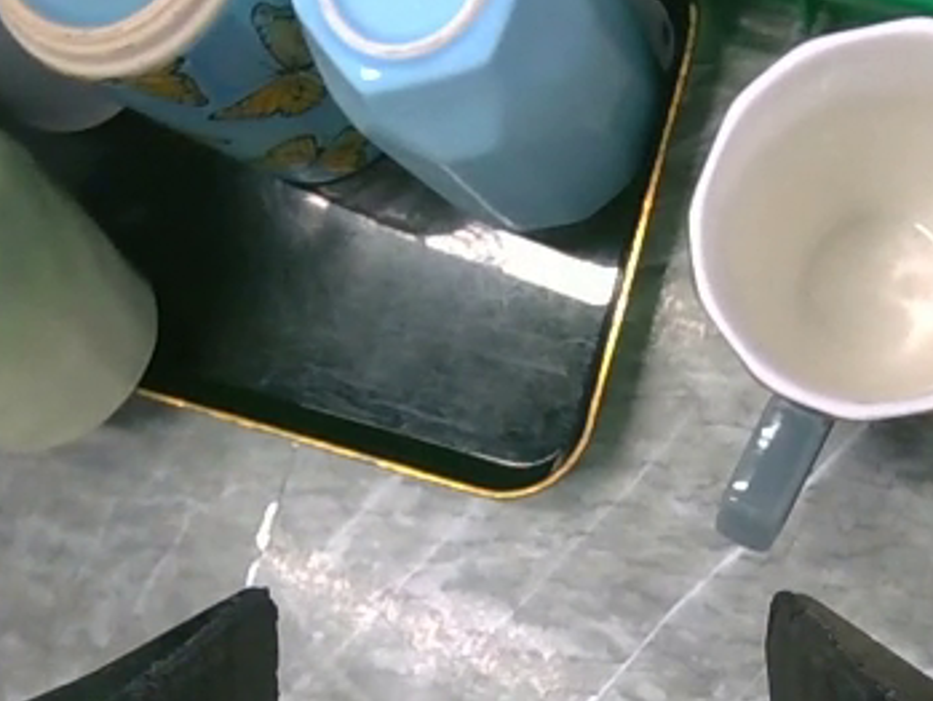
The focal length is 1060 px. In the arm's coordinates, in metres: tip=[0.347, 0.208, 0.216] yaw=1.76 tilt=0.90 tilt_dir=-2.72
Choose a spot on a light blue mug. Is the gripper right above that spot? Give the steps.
Light blue mug: pixel (471, 25)
Where the gripper would land: (721, 538)
Error right in the image ≈ -0.041 m
Error up in the image ≈ 0.123 m
Image right, in the arm's axes = (cos(yaw), sin(yaw)) = (cos(1.76), sin(1.76)) = (-0.188, 0.982)
Image up, in the arm's axes = (-sin(yaw), cos(yaw)) = (-0.982, -0.188)
Move = error right × image right + error up × image up = -0.041 × (-0.188, 0.982) + 0.123 × (-0.982, -0.188) = (-0.113, -0.063) m
Goal = tip + move = (0.347, 0.208) + (-0.113, -0.063) = (0.234, 0.145) m
Distance to move = √((-0.113)² + (-0.063)²) = 0.129 m
Lined up (within 0.02 m)? 0.129 ≥ 0.02, so no
